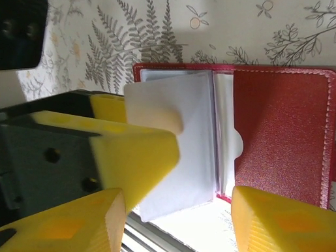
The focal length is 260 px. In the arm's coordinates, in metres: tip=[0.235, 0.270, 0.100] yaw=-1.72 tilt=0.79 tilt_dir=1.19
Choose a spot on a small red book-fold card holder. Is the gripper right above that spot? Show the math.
Small red book-fold card holder: at (285, 136)
Spot straight below the gripper: (273, 135)
Error right in the picture: about 0.006 m
Error up in the picture: about 0.001 m
Picture right, in the arm's axes = (cos(yaw), sin(yaw)) = (cos(-1.72), sin(-1.72)) = (-0.149, -0.989)
Picture up, in the arm's axes = (-sin(yaw), cos(yaw)) = (0.989, -0.149)
Move = error right * picture right + error up * picture up = 0.006 * (-0.149, -0.989) + 0.001 * (0.989, -0.149) = (0.000, -0.006) m
New position = tip + move = (0.235, 0.270) + (0.000, -0.006) = (0.235, 0.264) m
Length of the move = sqrt(0.000^2 + (-0.006)^2) = 0.006 m
Lined up (within 0.02 m)? 0.006 < 0.02, so yes
